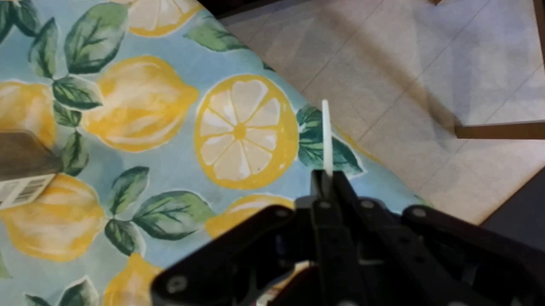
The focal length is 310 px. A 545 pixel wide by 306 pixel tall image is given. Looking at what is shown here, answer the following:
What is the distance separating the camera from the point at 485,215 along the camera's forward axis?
915 mm

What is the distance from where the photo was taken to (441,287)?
0.245ft

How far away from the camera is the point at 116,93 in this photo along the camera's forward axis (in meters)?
0.22

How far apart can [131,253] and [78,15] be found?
0.571 ft

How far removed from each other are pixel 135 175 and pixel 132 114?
4.3 centimetres

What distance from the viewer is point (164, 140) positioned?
0.22m

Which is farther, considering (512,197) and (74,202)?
(512,197)

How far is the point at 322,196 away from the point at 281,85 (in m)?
0.10

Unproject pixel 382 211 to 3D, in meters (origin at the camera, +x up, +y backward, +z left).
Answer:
(-0.023, -0.124, -0.043)

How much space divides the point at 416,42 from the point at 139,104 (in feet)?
2.94

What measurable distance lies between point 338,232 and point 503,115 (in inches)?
40.22

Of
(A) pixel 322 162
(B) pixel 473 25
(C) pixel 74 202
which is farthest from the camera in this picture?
(B) pixel 473 25

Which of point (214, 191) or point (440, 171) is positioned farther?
point (440, 171)

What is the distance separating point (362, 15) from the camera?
0.91 meters

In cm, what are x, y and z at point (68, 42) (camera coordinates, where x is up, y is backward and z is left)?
(7.9, -22.2, 14.6)

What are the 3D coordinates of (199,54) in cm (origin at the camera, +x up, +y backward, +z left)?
(6.8, -21.3, 5.1)

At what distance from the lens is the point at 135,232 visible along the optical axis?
224 mm

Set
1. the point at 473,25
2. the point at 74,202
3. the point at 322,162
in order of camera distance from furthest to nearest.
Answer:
the point at 473,25 > the point at 74,202 > the point at 322,162

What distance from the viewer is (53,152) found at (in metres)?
0.23

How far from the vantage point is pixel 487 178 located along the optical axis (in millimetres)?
906

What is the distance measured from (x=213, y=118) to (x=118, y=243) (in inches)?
4.52

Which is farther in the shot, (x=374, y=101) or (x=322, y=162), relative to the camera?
(x=374, y=101)

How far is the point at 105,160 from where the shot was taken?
22.5cm
